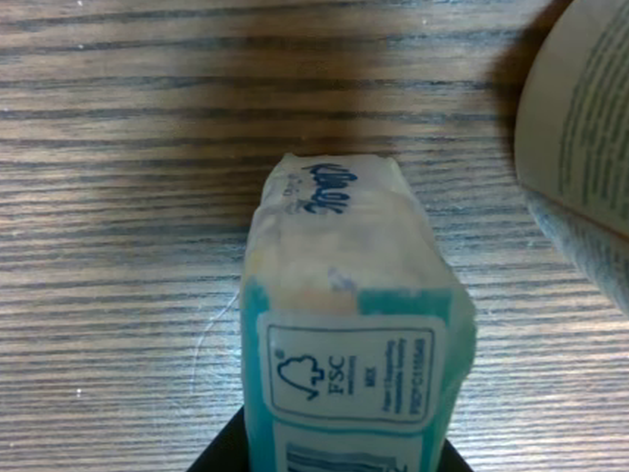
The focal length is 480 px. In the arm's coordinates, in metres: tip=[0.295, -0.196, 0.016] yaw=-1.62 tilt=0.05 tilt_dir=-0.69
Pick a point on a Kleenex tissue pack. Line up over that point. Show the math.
Kleenex tissue pack: pixel (359, 310)
Going straight down, the gripper lands at: (322, 340)
Offset right in the image ≈ 0.003 m
Offset up in the image ≈ 0.041 m
Image right, in the arm's axes = (cos(yaw), sin(yaw)) = (cos(-1.62), sin(-1.62)) = (-0.049, -0.999)
Image up, in the arm's axes = (-sin(yaw), cos(yaw)) = (0.999, -0.049)
Move = offset right × image right + offset up × image up = 0.003 × (-0.049, -0.999) + 0.041 × (0.999, -0.049) = (0.041, -0.005) m
New position = tip + move = (0.295, -0.196) + (0.041, -0.005) = (0.336, -0.201) m
Length of the move = √(0.041² + (-0.005)²) = 0.041 m
Already lined up (within 0.02 m)? 0.041 ≥ 0.02, so no
